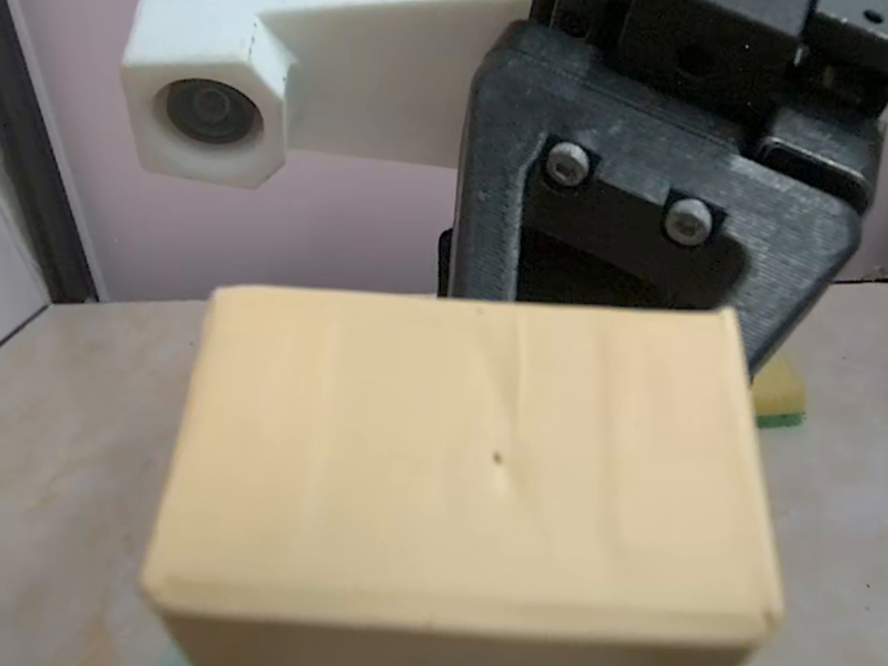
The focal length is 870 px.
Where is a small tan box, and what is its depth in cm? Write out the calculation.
Pixel: (468, 582)
Edge pixels: (156, 527), (775, 561)
Apparent size = √((775 - 156)² + (561 - 527)²) = 620 px
Real size ≈ 4.8 cm
Depth = focal length · real size / apparent size = 870 · 4.8 / 620 = 6.7 cm
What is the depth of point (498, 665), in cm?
7.0
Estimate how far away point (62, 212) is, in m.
0.797
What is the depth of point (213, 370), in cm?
7.6
